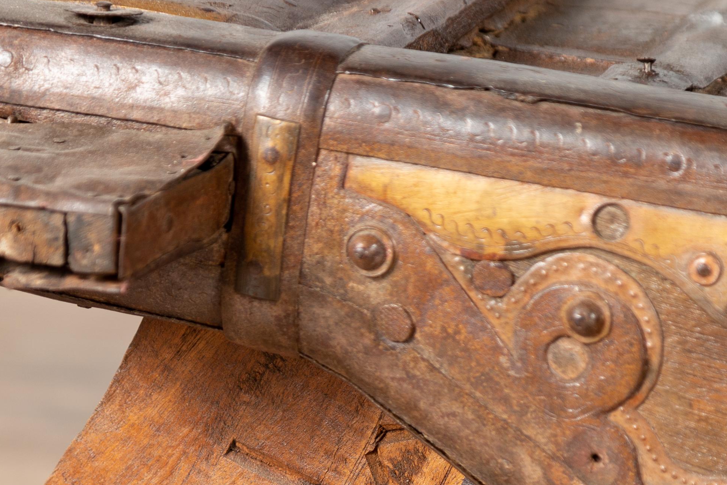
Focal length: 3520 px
Q1. How far is point (39, 194) from where the picture was taken? I need it in mm. Leave out the unit.
A1. 1060

Q2. Please tell me the depth of the brass plate at (268, 204) as seen from the camera. I need it in mm. Leave out the unit.
A2. 1119

Q3. Find the depth of point (504, 8). I need it in mm. Leave out the unit.
A3. 1235

Q4. How long would a straight line from the brass plate at (268, 204) to point (39, 194) be? I need it in mm. Leave out the unit.
A4. 90

Q5. Estimate how far from the lens point (288, 198) is. I need it in mm. Leave out the unit.
A5. 1117

Q6. How far does the camera sit from point (675, 475)? I need it in mm. Leave out the unit.
A6. 1112

